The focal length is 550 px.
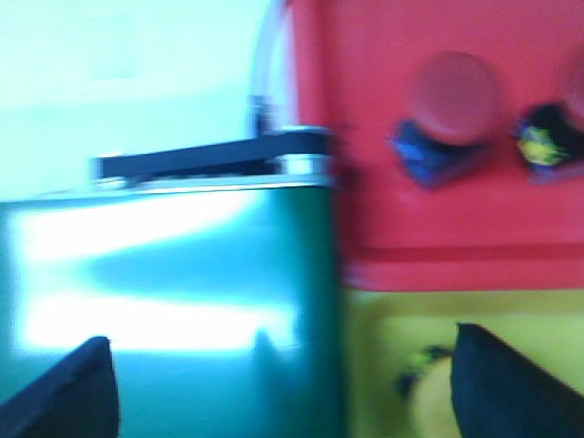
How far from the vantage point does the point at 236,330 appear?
0.22 m

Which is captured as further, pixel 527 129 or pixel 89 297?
pixel 527 129

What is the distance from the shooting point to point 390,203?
29.4cm

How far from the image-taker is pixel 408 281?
0.839 feet

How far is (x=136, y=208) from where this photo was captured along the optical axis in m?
0.23

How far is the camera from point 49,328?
0.753 feet

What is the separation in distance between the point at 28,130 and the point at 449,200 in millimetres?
247

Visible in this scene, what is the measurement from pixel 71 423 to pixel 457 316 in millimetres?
224

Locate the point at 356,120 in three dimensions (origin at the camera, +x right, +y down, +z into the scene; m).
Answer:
(0.036, -0.054, 0.305)

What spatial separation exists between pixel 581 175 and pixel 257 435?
20.0cm

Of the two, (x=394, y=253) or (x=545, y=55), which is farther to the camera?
(x=545, y=55)

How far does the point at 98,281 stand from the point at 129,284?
0.045 ft

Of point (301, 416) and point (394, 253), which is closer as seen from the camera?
point (301, 416)

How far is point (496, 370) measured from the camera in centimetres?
9.4

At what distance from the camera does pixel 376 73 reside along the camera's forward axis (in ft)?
1.02

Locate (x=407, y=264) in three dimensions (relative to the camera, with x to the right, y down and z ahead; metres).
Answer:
(0.054, 0.021, 0.257)

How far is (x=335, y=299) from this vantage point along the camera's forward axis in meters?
0.22
